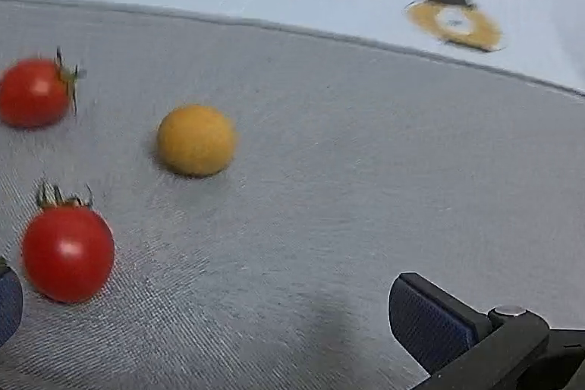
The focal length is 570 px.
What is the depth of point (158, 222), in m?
0.21
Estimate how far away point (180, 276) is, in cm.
19.1
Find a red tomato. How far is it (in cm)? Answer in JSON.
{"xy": [66, 243], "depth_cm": 17.4}
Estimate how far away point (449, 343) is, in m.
0.10
